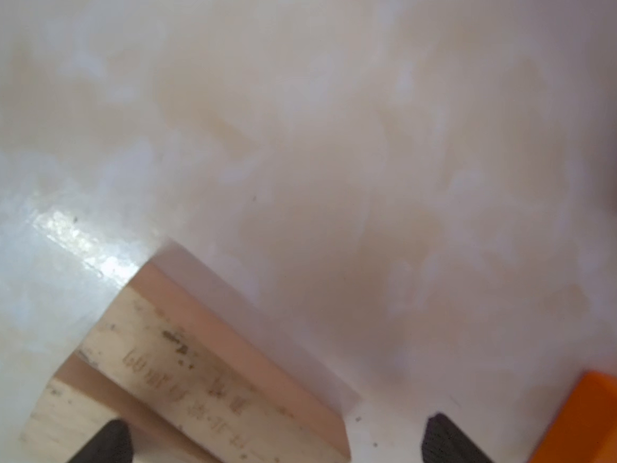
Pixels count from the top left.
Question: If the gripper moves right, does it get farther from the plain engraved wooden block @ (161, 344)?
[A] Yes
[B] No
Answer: [A] Yes

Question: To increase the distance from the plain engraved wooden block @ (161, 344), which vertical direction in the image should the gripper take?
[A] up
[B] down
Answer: [B] down

